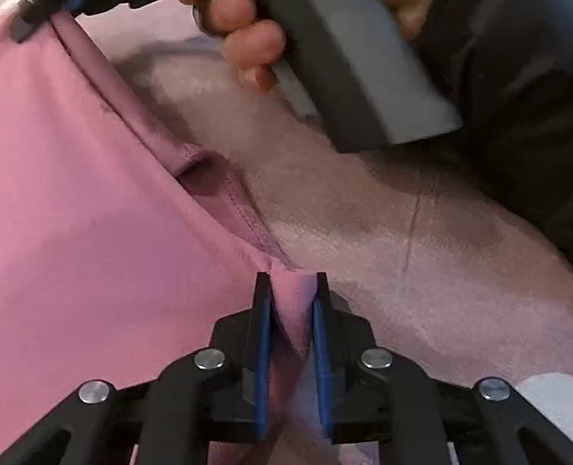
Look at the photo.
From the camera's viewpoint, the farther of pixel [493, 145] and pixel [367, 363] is pixel [493, 145].
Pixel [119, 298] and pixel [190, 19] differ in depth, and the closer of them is pixel [119, 298].
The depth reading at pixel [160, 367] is 10.2 cm.
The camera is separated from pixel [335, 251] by 12.9 cm.
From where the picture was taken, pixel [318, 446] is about 9.7 cm away.
